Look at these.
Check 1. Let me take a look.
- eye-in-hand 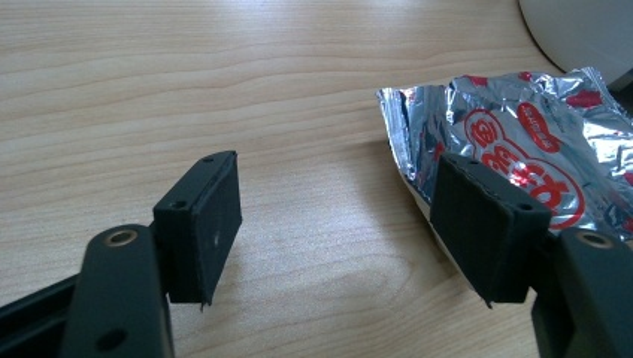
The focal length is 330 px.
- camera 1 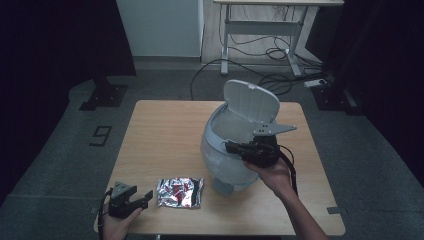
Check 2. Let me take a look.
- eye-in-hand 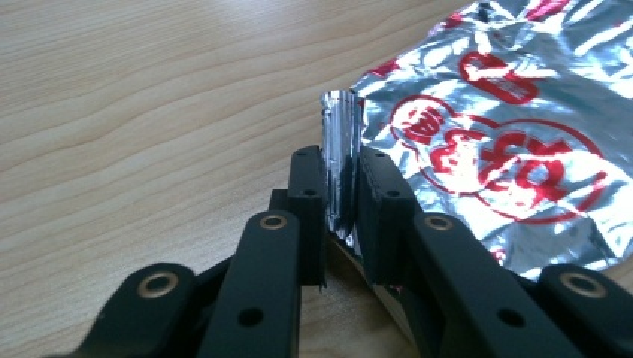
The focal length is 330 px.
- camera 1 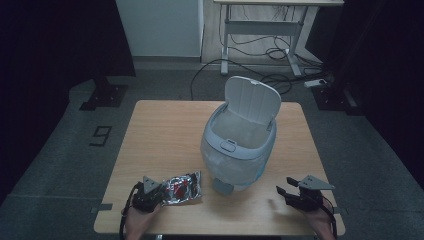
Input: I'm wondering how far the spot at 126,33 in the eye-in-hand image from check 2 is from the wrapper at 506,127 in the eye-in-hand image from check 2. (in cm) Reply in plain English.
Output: Straight-line distance, the wrapper at 506,127 in the eye-in-hand image from check 2 to the spot at 126,33 in the eye-in-hand image from check 2: 17.9 cm.
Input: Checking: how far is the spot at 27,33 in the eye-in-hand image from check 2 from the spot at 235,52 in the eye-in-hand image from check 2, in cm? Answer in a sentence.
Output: A string stretched from the spot at 27,33 in the eye-in-hand image from check 2 to the spot at 235,52 in the eye-in-hand image from check 2 would measure 10.8 cm.
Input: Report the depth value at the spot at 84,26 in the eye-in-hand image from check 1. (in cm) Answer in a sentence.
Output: Seen from the camera, the spot at 84,26 in the eye-in-hand image from check 1 lies at a depth of 17.1 cm.
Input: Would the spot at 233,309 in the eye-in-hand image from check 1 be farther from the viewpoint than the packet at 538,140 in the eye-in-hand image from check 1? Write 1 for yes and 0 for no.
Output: 0
